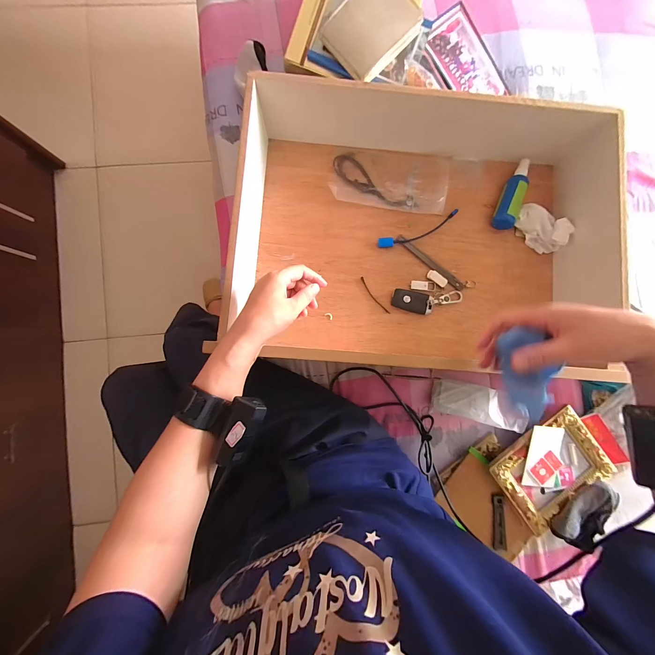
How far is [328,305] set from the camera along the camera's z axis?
20.29 inches

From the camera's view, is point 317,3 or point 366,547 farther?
point 317,3

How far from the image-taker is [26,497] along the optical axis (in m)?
0.70

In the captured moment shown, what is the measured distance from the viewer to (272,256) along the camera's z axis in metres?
0.51

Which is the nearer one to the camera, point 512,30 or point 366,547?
point 366,547

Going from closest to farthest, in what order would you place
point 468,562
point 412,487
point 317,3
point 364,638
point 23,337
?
1. point 364,638
2. point 468,562
3. point 412,487
4. point 317,3
5. point 23,337

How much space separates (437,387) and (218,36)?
0.78 m

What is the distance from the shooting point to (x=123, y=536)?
0.25m

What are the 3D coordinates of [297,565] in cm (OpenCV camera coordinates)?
(-2.3, 18.6, 22.4)

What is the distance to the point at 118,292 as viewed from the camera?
948mm

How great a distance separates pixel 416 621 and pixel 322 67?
0.70m

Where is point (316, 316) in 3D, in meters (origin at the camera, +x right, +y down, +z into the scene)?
(-0.020, -0.019, 0.506)

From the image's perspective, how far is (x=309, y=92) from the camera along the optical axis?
0.50 metres

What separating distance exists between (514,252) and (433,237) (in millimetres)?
149

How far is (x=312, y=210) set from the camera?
0.53m

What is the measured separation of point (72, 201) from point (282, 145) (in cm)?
84.4

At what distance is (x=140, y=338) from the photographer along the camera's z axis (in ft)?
3.29

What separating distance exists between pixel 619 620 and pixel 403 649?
13.5 centimetres

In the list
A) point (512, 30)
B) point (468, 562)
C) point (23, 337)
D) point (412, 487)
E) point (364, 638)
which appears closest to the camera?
point (364, 638)

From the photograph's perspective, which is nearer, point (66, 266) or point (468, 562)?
point (468, 562)

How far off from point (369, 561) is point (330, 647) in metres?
0.06

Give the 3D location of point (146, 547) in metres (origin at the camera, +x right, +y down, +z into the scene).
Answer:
(-0.161, 0.195, 0.253)

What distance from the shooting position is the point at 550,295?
20.66 inches
